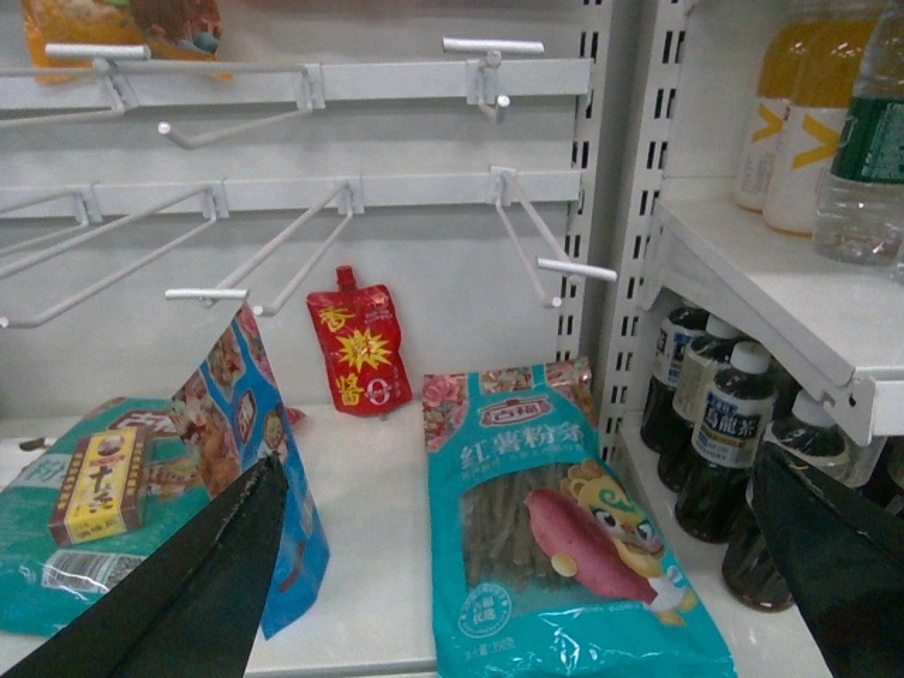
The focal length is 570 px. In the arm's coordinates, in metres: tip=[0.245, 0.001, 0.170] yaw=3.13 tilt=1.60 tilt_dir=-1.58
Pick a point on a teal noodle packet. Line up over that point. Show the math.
Teal noodle packet: pixel (560, 536)
Where the gripper would land: below the image
Gap right in the image: about 0.063 m
Gap up in the image: about 0.242 m
Image right, in the arm's axes = (cos(yaw), sin(yaw)) = (cos(3.13), sin(3.13)) = (-1.000, 0.012)
Image up, in the arm's axes = (-sin(yaw), cos(yaw)) = (-0.012, -1.000)
Move = gap right * image right + gap up * image up = 0.063 * (-1.000, 0.012) + 0.242 * (-0.012, -1.000) = (-0.066, -0.241) m
Target = tip + move = (0.245, 0.001) + (-0.066, -0.241) = (0.179, -0.240) m
Distance to move = sqrt((-0.066)^2 + (-0.241)^2) = 0.250 m
Lined up already (within 0.02 m)? 0.250 >= 0.02, so no
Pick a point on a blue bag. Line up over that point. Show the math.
Blue bag: pixel (298, 526)
Where the gripper would land: below the image
Gap right in the image: about -0.141 m
Gap up in the image: about 0.245 m
Image right, in the arm's axes = (cos(yaw), sin(yaw)) = (cos(3.13), sin(3.13)) = (-1.000, 0.012)
Image up, in the arm's axes = (-sin(yaw), cos(yaw)) = (-0.012, -1.000)
Move = gap right * image right + gap up * image up = -0.141 * (-1.000, 0.012) + 0.245 * (-0.012, -1.000) = (0.138, -0.247) m
Target = tip + move = (0.245, 0.001) + (0.138, -0.247) = (0.383, -0.246) m
Distance to move = sqrt(0.138^2 + (-0.247)^2) = 0.283 m
Lined up already (within 0.02 m)? 0.283 >= 0.02, so no
